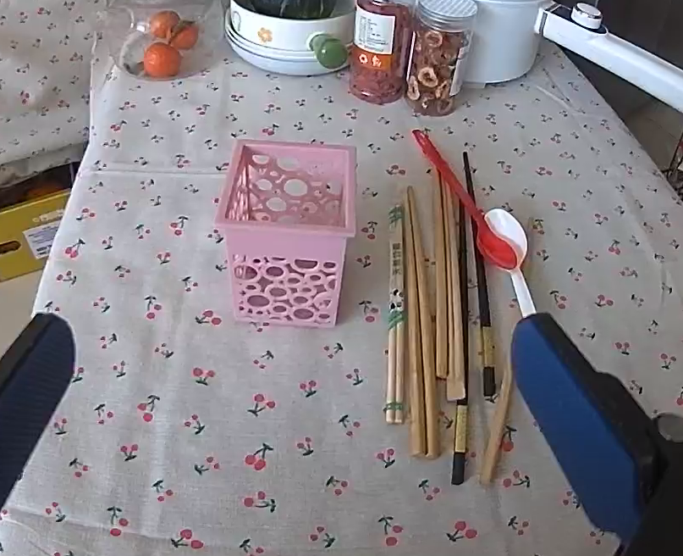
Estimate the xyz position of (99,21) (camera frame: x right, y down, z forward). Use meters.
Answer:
(-0.313, -0.322, 0.560)

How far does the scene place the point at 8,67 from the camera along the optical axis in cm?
52.6

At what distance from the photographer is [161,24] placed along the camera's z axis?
48.0 centimetres

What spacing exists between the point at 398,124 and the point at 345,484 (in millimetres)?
349

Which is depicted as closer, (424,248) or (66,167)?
(424,248)

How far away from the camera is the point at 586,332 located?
36.2 cm

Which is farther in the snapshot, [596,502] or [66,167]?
[66,167]

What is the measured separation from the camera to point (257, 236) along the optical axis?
281mm

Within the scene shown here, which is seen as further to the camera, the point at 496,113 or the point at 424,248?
the point at 496,113

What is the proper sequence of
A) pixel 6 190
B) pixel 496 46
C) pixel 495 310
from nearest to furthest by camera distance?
pixel 495 310
pixel 496 46
pixel 6 190

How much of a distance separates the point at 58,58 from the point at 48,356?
0.644 meters

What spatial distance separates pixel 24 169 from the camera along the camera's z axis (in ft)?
2.016

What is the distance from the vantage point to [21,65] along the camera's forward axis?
0.538m

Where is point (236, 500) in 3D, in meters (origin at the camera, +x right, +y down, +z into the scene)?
(-0.055, 0.128, 0.273)

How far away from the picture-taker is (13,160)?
1.906 feet

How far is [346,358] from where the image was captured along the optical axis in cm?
34.0

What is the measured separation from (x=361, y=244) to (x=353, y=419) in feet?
0.474

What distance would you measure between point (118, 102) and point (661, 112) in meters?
1.251

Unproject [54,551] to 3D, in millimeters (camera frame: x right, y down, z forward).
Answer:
(-151, 163, 232)

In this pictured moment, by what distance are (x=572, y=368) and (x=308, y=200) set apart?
27.4 cm

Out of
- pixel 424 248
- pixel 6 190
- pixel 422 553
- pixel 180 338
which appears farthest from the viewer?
pixel 6 190

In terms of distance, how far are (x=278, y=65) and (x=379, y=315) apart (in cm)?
30.1

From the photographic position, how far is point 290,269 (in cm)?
30.5
